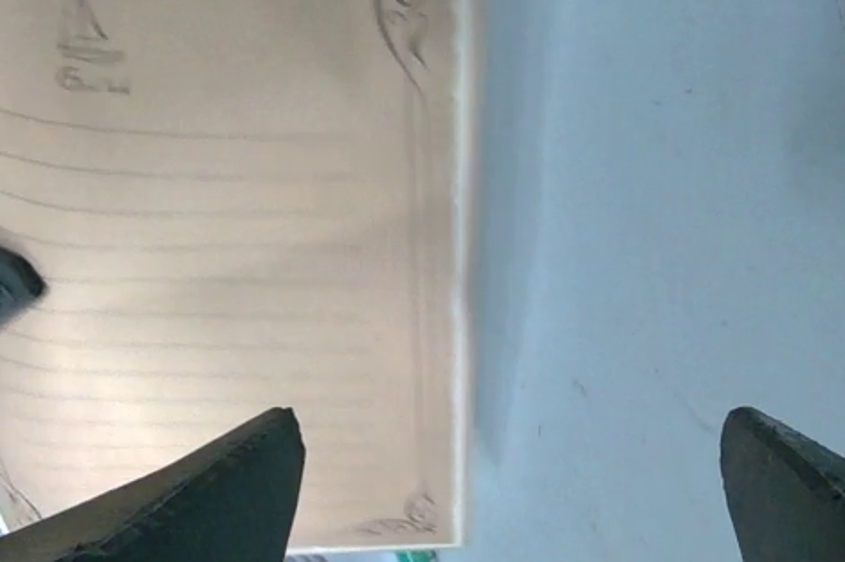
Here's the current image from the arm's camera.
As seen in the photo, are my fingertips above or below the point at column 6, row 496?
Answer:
above
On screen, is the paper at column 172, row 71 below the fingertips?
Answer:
no
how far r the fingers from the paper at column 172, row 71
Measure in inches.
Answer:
5.4 inches
